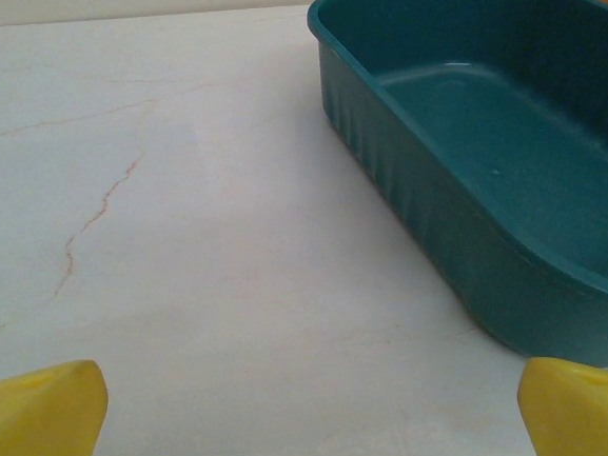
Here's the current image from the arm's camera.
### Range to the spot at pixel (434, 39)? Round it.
It's about 11 inches away.

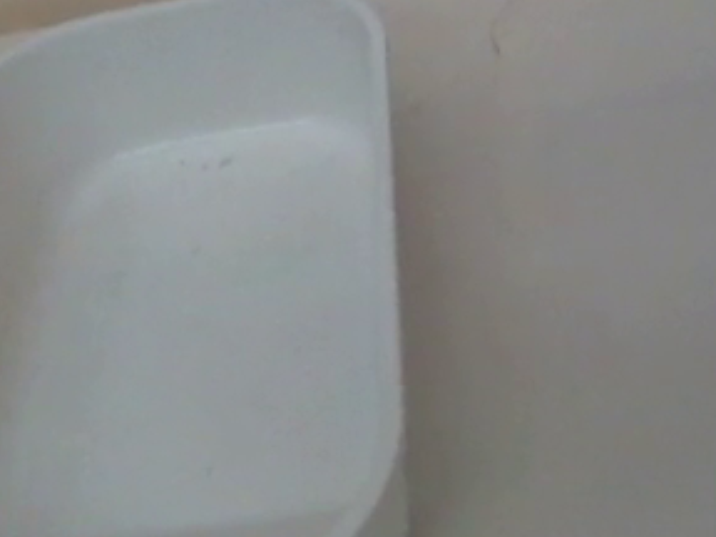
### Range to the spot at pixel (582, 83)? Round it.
It's about 15 inches away.

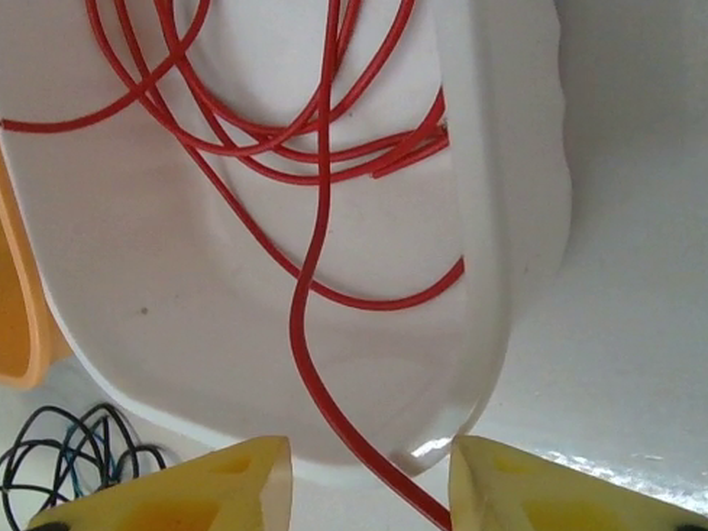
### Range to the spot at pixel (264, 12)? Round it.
It's about 7 inches away.

